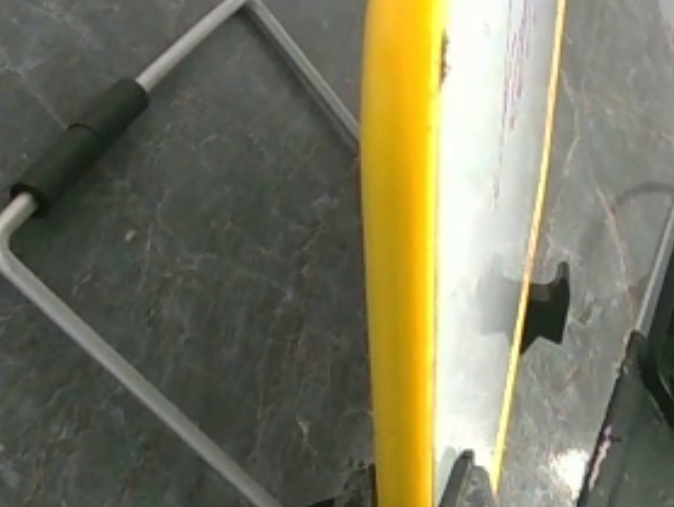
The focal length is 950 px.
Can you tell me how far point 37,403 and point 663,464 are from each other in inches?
12.97

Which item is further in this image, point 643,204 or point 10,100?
point 643,204

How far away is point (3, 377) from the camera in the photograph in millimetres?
217

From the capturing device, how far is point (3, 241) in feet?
0.746

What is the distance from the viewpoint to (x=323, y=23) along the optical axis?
36.5cm

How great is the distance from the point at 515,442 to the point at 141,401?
171mm

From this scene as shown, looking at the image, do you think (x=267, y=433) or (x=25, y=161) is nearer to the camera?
(x=25, y=161)

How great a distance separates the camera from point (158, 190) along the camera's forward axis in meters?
0.272

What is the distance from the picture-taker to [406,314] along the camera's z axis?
81 mm

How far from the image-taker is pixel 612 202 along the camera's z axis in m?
0.518

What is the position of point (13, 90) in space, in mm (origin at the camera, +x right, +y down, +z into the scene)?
(-79, -39, 249)

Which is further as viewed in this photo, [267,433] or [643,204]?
[643,204]

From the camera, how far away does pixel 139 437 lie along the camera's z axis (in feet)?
0.774

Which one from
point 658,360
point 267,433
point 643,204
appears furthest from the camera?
point 643,204

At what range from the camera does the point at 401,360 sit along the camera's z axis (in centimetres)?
8.4

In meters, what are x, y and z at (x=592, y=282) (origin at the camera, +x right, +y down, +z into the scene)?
(0.127, 0.015, 0.464)

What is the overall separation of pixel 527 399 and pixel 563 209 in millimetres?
125

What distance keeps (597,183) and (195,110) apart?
0.930 feet

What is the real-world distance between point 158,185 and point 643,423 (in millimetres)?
282

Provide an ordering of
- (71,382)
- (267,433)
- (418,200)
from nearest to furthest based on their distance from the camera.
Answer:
(418,200) → (71,382) → (267,433)

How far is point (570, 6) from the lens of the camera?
0.573 metres

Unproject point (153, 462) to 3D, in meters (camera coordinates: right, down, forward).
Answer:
(-0.045, 0.052, 0.237)

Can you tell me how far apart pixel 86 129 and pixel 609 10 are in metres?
0.465
